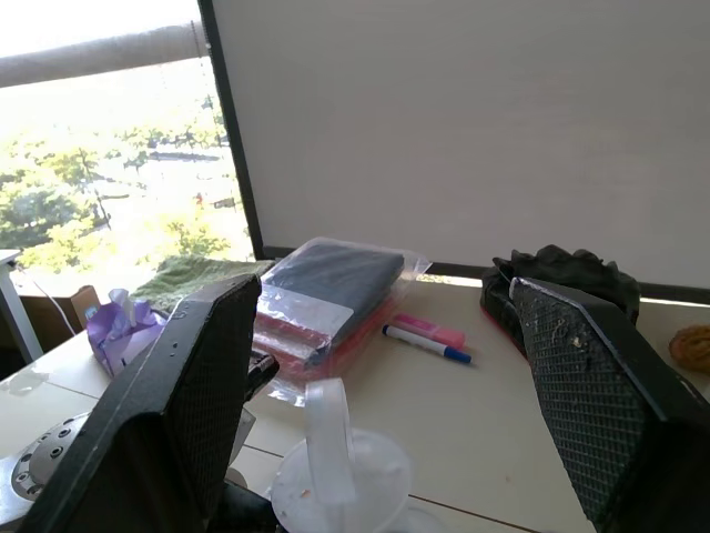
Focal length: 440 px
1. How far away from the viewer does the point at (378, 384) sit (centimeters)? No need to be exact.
Depth: 48 centimeters.
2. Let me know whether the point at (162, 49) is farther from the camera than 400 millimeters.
yes
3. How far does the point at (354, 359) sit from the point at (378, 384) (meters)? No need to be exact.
Just about 0.05 meters.
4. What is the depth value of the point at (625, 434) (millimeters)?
About 61 millimeters.
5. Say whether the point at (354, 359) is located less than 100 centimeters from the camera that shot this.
yes
